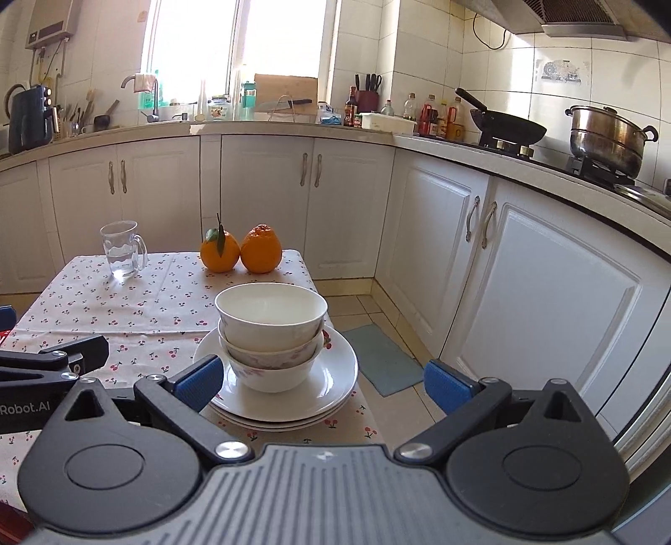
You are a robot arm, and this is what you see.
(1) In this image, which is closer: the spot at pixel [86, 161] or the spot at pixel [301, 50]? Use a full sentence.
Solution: Measured from the camera, the closer of the spot at pixel [86, 161] and the spot at pixel [301, 50] is the spot at pixel [86, 161].
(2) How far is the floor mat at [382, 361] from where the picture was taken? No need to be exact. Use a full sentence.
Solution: The z-distance from the camera to the floor mat at [382, 361] is 120 centimetres.
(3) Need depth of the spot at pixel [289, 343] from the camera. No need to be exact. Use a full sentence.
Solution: The scene depth at the spot at pixel [289, 343] is 27 centimetres.
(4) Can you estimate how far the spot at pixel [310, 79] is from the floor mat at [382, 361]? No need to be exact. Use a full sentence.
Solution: The actual distance between the floor mat at [382, 361] and the spot at pixel [310, 79] is close to 148 centimetres.
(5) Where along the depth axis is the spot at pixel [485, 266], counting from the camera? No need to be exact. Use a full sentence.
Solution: The scene depth at the spot at pixel [485, 266] is 82 centimetres.
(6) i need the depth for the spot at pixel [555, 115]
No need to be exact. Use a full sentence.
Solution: The scene depth at the spot at pixel [555, 115] is 85 centimetres.
